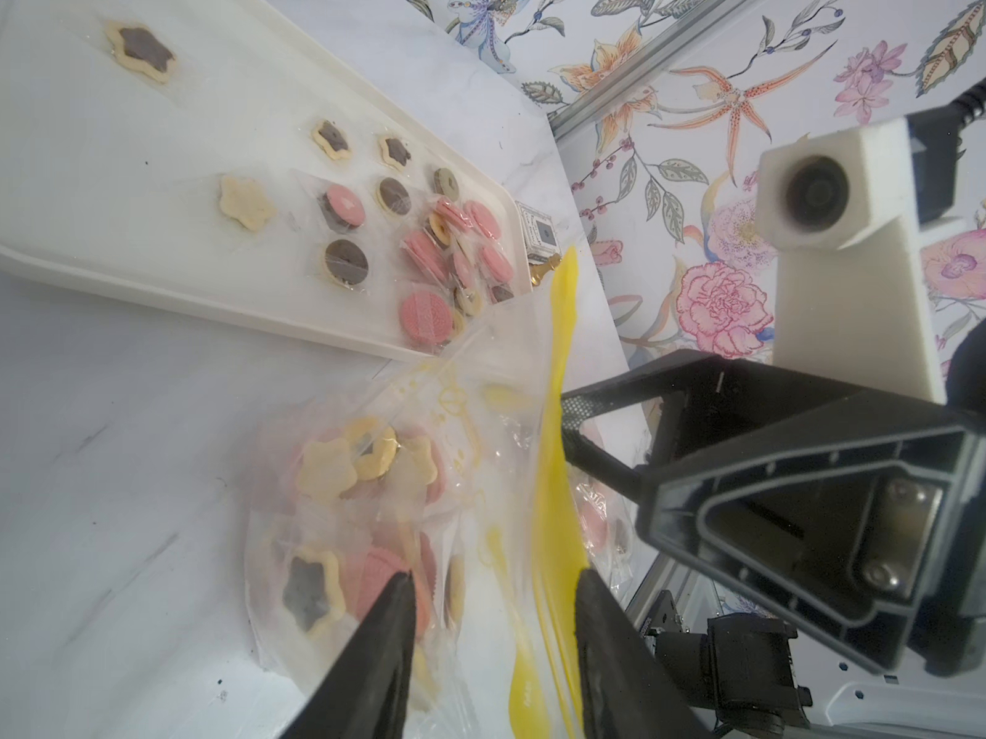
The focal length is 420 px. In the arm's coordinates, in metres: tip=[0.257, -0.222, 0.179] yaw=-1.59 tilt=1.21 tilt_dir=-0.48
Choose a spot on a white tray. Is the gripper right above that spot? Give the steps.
White tray: pixel (82, 157)
Going straight down, the gripper lands at: (219, 605)
Gap right in the picture ~ -0.115 m
Gap up in the picture ~ 0.171 m
Picture right, in the arm's axes = (cos(yaw), sin(yaw)) = (cos(-1.59), sin(-1.59)) = (-0.019, -1.000)
Picture up, in the arm's axes = (-sin(yaw), cos(yaw)) = (1.000, -0.019)
Move = gap right * picture right + gap up * picture up = -0.115 * (-0.019, -1.000) + 0.171 * (1.000, -0.019) = (0.173, 0.112) m
Goal = tip + move = (0.257, -0.222) + (0.173, 0.112) = (0.430, -0.110) m
Length of the move = sqrt(0.173**2 + 0.112**2) = 0.206 m
Lined up (within 0.02 m)? 0.206 >= 0.02, so no
